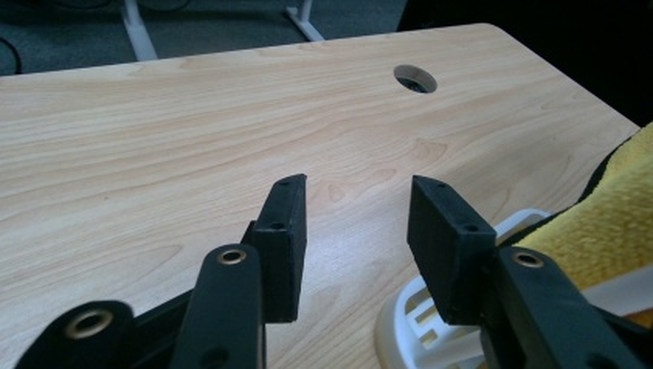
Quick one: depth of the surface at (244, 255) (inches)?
Roughly 2.7 in.
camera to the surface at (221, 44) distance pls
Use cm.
I'd estimate 139.7 cm.
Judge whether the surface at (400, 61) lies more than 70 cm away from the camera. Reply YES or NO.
NO.
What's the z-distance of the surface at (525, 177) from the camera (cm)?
I'd estimate 29.9 cm.
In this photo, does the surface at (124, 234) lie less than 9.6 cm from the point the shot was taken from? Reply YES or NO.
NO.
